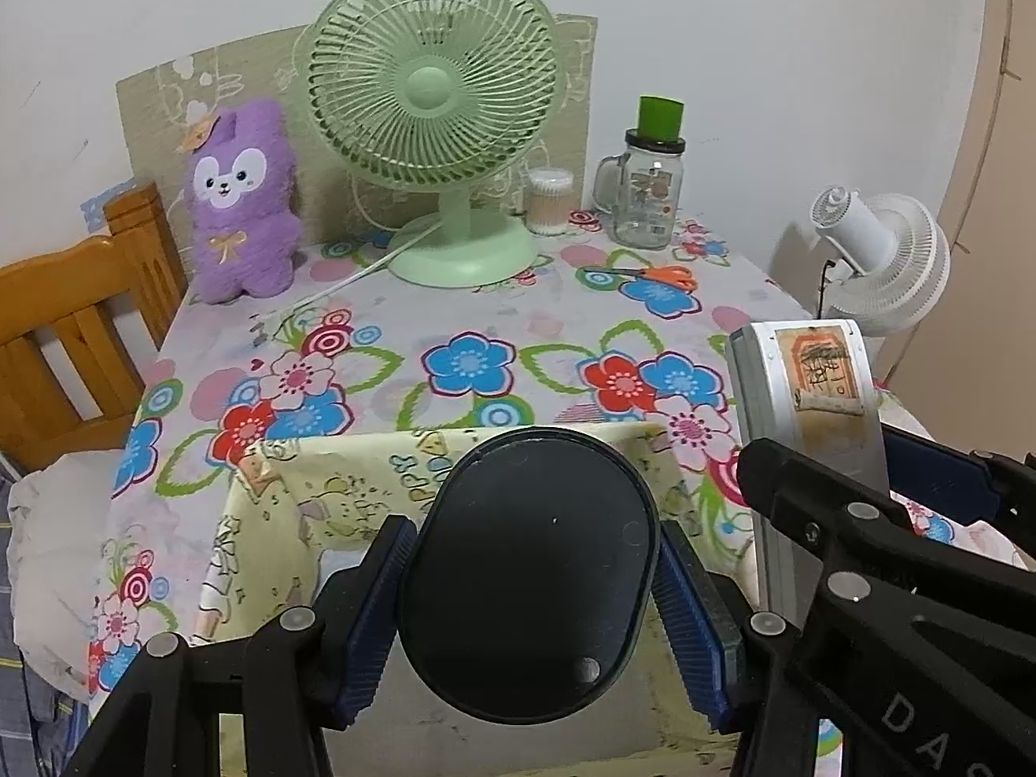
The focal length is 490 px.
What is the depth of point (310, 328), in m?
0.430
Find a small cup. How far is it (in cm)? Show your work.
Position in the image: (548, 202)
Edge pixels: (523, 200), (572, 203)
Apparent size = √((572 - 523)² + (203 - 200)²) = 49 px
Actual size ≈ 6.1 cm
Depth = focal length · actual size / apparent size = 490 · 6.1 / 49 = 61.0 cm
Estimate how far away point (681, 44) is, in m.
0.515
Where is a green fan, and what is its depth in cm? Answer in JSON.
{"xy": [436, 127], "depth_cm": 33.3}
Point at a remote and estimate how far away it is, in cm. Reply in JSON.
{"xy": [805, 395], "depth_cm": 11.8}
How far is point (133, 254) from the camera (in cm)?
41.9
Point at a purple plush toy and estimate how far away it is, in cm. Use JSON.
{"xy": [240, 206], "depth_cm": 40.5}
